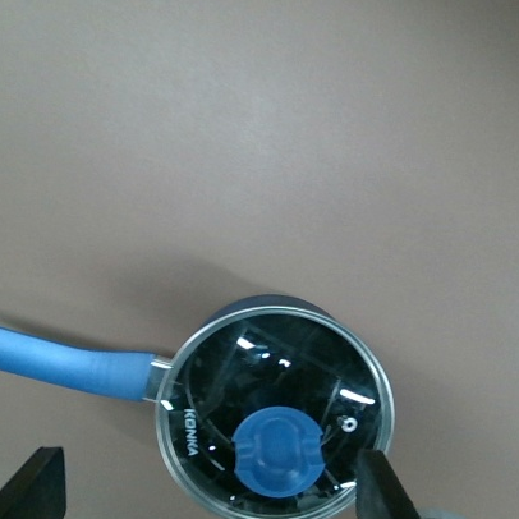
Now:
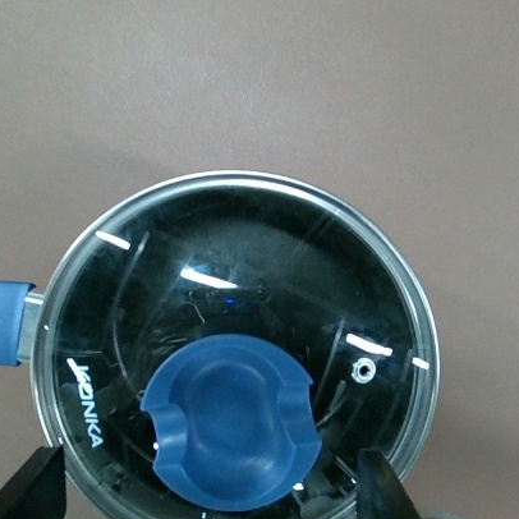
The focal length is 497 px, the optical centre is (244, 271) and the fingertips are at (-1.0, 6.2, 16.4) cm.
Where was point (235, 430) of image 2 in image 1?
[279, 455]
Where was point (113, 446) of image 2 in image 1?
[198, 456]
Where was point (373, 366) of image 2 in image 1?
[356, 422]
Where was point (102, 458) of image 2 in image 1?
[192, 462]
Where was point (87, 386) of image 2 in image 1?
[192, 420]
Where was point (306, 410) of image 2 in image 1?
[318, 447]
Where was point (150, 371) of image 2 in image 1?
[226, 414]
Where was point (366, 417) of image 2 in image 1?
[348, 449]
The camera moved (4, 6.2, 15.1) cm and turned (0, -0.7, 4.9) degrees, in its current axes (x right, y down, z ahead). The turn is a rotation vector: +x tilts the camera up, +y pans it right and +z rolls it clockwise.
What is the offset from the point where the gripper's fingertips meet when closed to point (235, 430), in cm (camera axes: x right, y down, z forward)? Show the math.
Same point in image 1: (279, 455)
Lens distortion: small
Corrected for the turn = (279, 455) rotated by (0, 0.7, -4.9) degrees = (301, 451)
Shift in x = 301 - 235 = 66 px
Pixels from centre = 301 - 244 = 57 px
Depth = (focal length * move right - pixels from centre * move ahead) / shift = (497 * 4 - 57 * 15.1) / 66 = (1988 - 860.7) / 66 = 1127.3 / 66 = 17.1 cm
Right of the camera = (x - centre x) * depth / focal length = (235 - 244) * 17.1 / 497 = -0.3 cm
Down from the camera = (y - centre y) * depth / focal length = (430 - 271) * 17.1 / 497 = 5.5 cm
Offset = (right, down, depth) - fingertips = (-0.3, 5.5, 17.1) - (-1.0, 6.2, 16.4) = (0.7, -0.7, 0.7) cm
Between the fingers? maybe
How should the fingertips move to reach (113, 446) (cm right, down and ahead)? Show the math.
Same point in image 1: (198, 456)
Lens distortion: small
Corrected for the turn = (198, 456) rotated by (0, 0.7, -4.9) degrees = (220, 459)
Shift in x = 220 - 113 = 107 px
Pixels from centre = 220 - 244 = -24 px
Depth = (focal length * move right - pixels from centre * move ahead) / shift = (497 * 4 - (-24) * 15.1) / 107 = (1988 - (-362.4)) / 107 = 2350.4 / 107 = 22.0 cm
Right of the camera = (x - centre x) * depth / focal length = (113 - 244) * 22.0 / 497 = -5.8 cm
Down from the camera = (y - centre y) * depth / focal length = (446 - 271) * 22.0 / 497 = 7.7 cm
Offset = (right, down, depth) - fingertips = (-5.8, 7.7, 22.0) - (-1.0, 6.2, 16.4) = (-4.8, 1.5, 5.6) cm
Between the fingers? no
